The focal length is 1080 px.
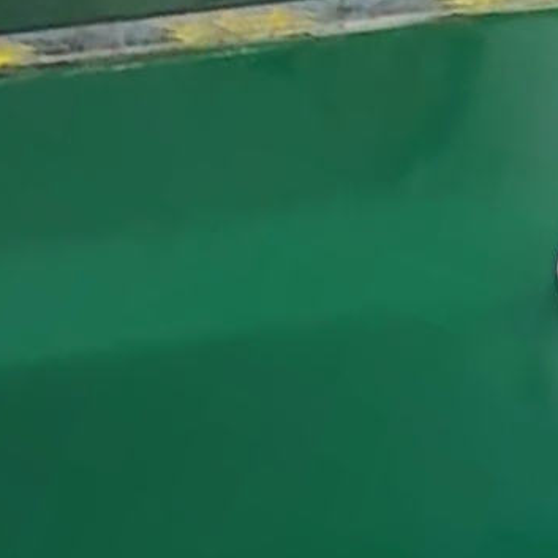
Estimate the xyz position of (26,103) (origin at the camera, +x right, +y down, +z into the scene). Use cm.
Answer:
(-16.6, -11.5, 69.2)

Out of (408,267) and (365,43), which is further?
(408,267)

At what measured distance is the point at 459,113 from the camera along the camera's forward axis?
4.442 ft

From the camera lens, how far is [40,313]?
83.8 centimetres

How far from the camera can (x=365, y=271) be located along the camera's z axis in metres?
1.26

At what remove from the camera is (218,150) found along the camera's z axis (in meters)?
1.06

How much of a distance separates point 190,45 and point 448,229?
0.80 metres

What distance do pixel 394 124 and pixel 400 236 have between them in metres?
0.14

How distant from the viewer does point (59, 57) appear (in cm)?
63.8

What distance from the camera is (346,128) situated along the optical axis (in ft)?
3.90

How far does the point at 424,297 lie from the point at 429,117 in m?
0.22

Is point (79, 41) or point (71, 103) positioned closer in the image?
point (79, 41)

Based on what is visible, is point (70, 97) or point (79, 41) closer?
point (79, 41)

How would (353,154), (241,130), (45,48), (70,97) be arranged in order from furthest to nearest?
(353,154)
(241,130)
(70,97)
(45,48)

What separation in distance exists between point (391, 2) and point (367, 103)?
1.731 feet

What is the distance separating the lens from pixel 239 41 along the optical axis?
64.5 centimetres

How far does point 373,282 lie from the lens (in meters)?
1.26

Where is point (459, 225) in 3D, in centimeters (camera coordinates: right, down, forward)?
(23.0, -7.0, 140.4)

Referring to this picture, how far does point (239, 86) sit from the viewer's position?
1.02 m

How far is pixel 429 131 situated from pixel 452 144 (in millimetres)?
66

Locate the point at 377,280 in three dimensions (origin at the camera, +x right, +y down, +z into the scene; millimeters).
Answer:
(114, 1, 1278)

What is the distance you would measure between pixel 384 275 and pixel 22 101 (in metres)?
0.67

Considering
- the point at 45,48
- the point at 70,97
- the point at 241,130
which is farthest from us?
the point at 241,130
